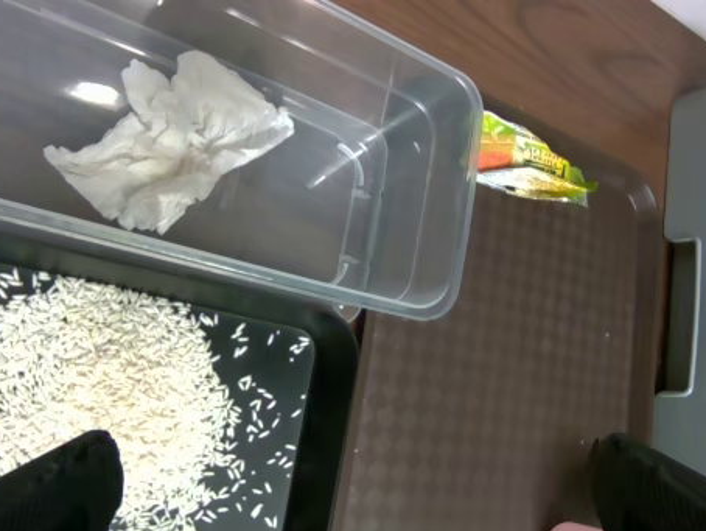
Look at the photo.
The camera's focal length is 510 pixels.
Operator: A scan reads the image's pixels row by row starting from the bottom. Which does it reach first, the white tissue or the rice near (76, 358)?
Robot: the rice
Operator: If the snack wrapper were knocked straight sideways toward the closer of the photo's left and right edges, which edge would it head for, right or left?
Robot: right
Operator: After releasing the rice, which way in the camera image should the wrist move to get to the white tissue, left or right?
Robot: right
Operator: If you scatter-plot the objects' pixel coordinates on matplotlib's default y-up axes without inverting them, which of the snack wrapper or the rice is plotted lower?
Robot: the snack wrapper
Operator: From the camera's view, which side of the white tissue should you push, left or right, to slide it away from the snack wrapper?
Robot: right
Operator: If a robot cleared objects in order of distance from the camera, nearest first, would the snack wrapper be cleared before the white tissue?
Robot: no
